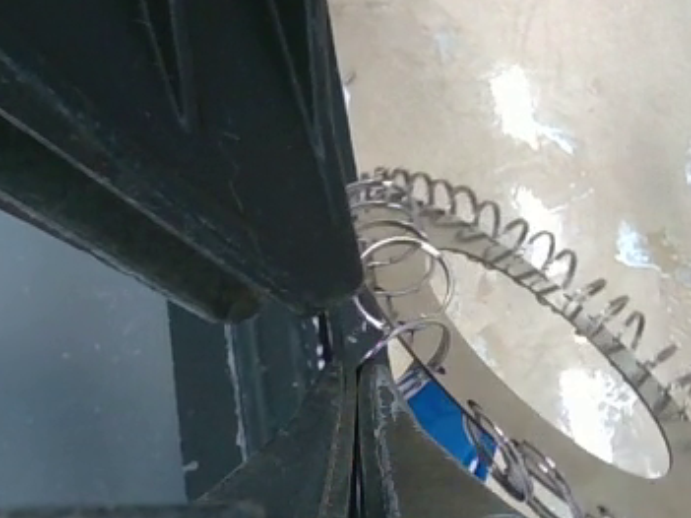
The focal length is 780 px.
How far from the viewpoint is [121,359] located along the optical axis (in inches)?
20.76

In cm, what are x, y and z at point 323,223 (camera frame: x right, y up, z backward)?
(-0.3, 0.5, -12.1)

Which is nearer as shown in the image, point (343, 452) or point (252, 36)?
point (343, 452)

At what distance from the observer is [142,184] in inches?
4.21

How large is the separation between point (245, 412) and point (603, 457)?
211 millimetres

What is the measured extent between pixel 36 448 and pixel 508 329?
360 mm

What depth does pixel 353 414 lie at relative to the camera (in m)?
0.112

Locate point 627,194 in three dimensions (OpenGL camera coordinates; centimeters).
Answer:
(13.8, 3.2, -37.6)

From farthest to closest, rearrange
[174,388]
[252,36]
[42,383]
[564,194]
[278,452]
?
[42,383]
[174,388]
[564,194]
[252,36]
[278,452]

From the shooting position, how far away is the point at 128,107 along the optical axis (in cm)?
10.3

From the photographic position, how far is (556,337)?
1.254 feet

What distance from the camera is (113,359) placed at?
0.531 metres

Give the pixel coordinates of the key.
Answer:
(447, 438)

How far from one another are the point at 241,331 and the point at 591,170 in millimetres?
227

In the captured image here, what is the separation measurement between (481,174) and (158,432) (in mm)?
263

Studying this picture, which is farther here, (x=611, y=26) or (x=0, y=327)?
(x=0, y=327)

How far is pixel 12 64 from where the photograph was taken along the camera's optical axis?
92 millimetres

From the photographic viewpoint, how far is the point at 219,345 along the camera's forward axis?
0.484m
